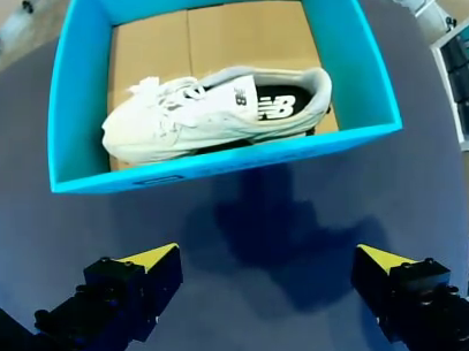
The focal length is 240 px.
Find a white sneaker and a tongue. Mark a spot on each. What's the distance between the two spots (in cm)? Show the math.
White sneaker: at (181, 116), depth ≈ 23.7 cm
Tongue: at (235, 97), depth ≈ 24.3 cm
Gap across the image ≈ 6.0 cm
Depth gap = 24.3 - 23.7 = 0.6 cm
Total distance = sqrt(gap across the image^2 + depth gap^2) = sqrt(6.0^2 + 0.6^2) = 6.0 cm
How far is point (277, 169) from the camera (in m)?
0.348
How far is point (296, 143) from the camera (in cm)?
21.1
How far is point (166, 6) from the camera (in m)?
0.324
